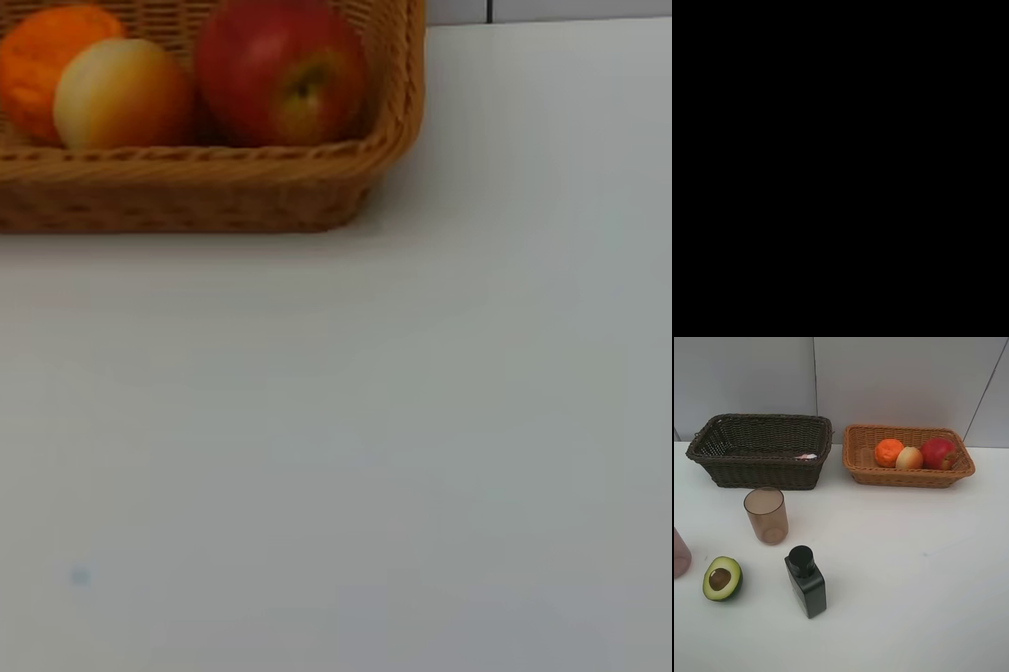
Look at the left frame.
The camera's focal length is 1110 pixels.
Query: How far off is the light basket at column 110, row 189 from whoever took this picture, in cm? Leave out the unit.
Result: 51.7
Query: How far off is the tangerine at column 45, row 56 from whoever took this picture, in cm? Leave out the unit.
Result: 54.5
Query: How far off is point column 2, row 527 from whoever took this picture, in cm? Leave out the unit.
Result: 44.9
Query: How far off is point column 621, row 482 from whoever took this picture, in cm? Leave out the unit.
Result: 44.2
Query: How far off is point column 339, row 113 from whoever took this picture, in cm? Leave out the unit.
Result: 54.6
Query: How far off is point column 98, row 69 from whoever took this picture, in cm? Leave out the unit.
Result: 51.6
